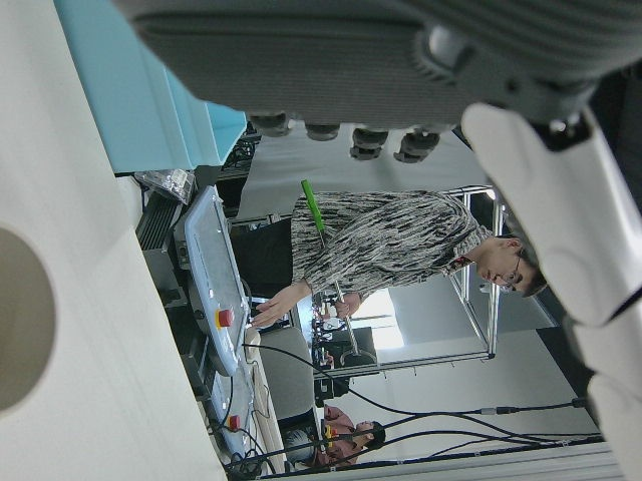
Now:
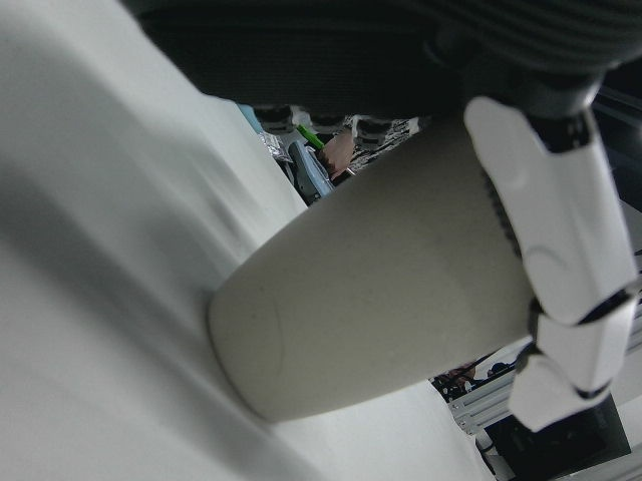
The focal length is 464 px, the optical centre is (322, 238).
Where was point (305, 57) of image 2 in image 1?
moved
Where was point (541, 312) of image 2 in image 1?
on the gripper
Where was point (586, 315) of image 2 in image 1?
on the gripper
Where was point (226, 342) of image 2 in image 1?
out of view
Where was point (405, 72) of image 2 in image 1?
moved
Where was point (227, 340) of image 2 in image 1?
out of view
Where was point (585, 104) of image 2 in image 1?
on the gripper
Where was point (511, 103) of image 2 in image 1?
on the gripper
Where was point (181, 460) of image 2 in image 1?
out of view
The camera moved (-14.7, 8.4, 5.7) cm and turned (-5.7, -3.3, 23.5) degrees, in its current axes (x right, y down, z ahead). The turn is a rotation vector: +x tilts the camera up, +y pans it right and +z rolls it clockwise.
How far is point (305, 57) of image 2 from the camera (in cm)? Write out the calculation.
In image 1: it moved, so can't triangulate
Estimated depth: about 8.5 cm
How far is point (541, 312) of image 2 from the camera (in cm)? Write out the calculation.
In image 1: it moves with the camera, so can't triangulate
Estimated depth: about 9.1 cm
